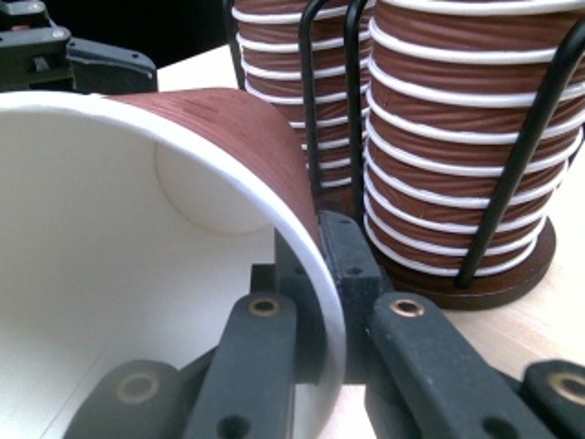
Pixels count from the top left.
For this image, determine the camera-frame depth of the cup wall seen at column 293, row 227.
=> Maybe 6.8 centimetres.
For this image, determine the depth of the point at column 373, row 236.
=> Maybe 21.1 centimetres.
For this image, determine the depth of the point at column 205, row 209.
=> Maybe 17.9 centimetres.
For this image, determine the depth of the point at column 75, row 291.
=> Maybe 12.6 centimetres.
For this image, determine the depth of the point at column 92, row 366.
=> Maybe 11.7 centimetres.
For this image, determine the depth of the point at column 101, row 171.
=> Maybe 12.9 centimetres.
